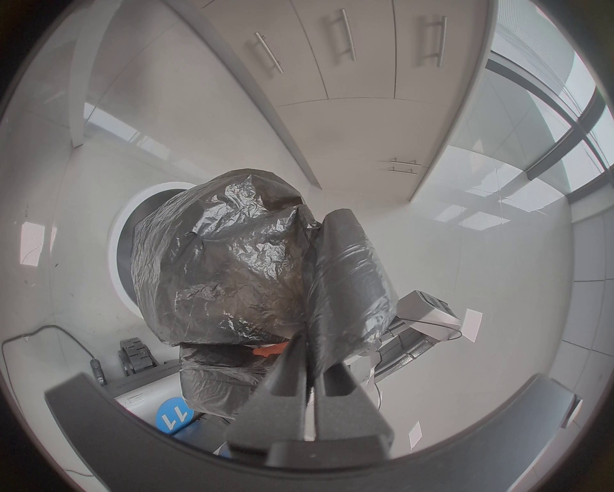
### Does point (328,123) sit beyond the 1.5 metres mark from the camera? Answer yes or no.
no

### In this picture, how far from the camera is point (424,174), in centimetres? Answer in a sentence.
Point (424,174) sits 70.4 centimetres from the camera.

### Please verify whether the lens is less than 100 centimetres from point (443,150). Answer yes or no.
yes

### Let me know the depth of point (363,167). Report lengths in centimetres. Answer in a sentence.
Point (363,167) is at a depth of 83.7 centimetres.

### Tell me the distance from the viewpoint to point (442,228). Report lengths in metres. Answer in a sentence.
The z-distance from the camera to point (442,228) is 0.923 metres.

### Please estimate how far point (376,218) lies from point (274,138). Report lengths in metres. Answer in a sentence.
The actual distance between point (376,218) and point (274,138) is close to 0.815 metres.

